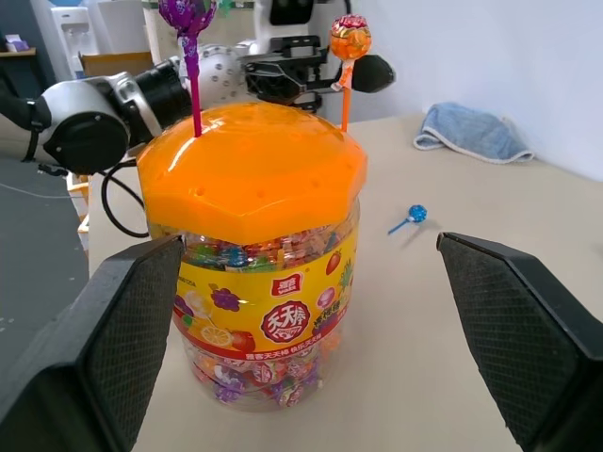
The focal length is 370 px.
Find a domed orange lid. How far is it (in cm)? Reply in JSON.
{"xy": [270, 171], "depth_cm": 19.1}
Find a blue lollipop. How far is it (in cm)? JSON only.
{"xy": [417, 212], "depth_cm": 50.9}
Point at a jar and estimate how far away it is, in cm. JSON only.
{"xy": [258, 193], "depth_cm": 18.5}
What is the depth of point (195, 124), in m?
0.206
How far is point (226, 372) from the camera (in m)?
0.268
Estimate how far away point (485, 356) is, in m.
0.080
